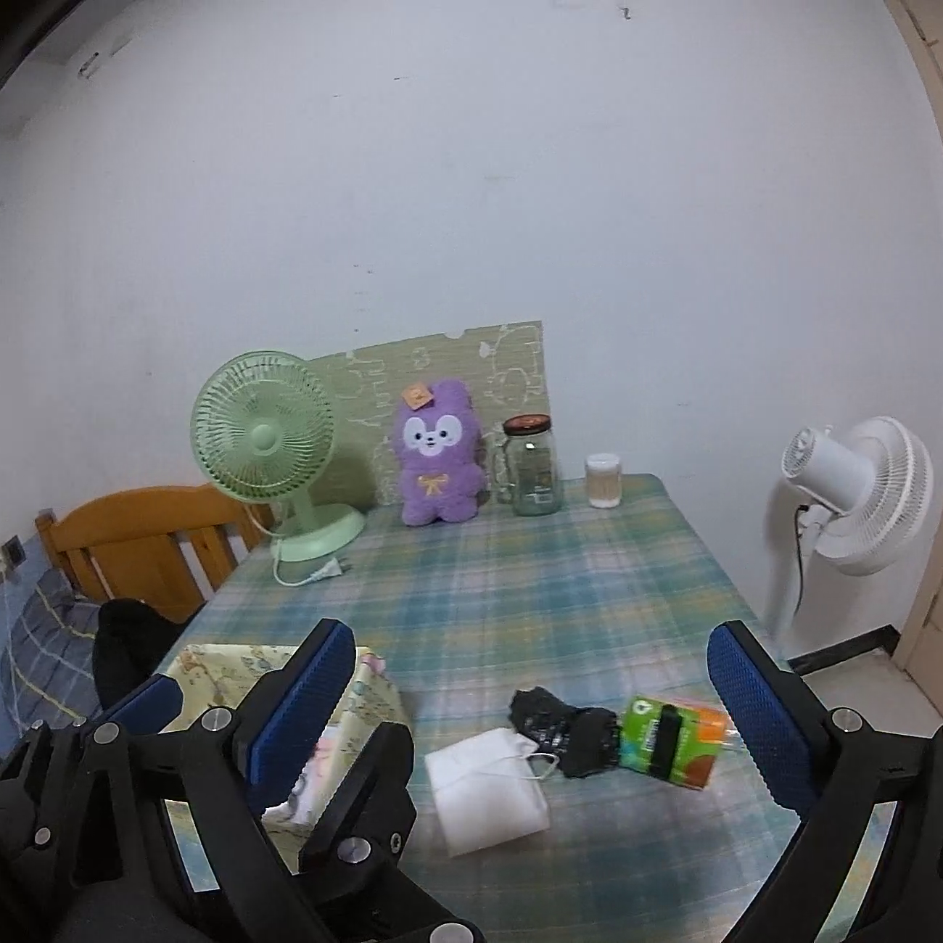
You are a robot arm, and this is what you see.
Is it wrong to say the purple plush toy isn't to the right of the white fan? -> no
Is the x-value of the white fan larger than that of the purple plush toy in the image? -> yes
